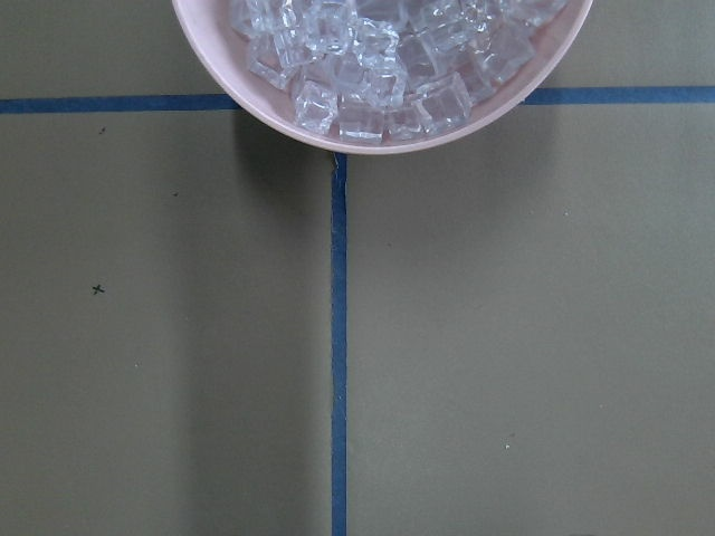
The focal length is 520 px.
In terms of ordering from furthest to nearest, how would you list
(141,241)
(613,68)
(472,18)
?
(141,241)
(613,68)
(472,18)

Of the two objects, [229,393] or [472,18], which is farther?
[229,393]

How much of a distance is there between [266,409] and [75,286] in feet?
0.515

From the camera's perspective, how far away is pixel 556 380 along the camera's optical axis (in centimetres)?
34.0

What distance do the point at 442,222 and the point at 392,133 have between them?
0.265 ft

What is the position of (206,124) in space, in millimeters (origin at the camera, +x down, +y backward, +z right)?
(-94, -342, -101)

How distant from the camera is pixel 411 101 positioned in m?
0.276

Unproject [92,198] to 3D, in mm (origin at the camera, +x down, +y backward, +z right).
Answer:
(-46, -351, -181)

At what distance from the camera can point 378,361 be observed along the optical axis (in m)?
0.347

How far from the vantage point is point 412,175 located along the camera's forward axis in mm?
335

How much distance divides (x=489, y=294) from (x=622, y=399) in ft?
0.365

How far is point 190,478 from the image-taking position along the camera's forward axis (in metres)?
0.362

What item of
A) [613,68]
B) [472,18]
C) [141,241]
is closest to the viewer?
[472,18]

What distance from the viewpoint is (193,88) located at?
340 millimetres

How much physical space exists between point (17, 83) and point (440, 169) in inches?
11.46

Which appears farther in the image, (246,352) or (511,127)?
(246,352)

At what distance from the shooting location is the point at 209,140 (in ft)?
1.123

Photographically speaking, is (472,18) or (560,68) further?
(560,68)

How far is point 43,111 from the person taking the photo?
0.349 m

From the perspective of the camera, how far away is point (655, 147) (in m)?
0.325

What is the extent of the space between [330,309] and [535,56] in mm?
193

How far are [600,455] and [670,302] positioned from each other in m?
0.110

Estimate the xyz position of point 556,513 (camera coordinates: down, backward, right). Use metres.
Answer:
(0.166, -0.347, 0.133)
